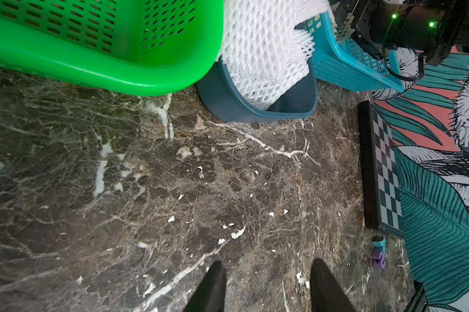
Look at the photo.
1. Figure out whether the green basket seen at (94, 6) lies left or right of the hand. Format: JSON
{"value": "left"}
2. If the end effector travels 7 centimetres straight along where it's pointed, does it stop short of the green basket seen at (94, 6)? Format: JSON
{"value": true}
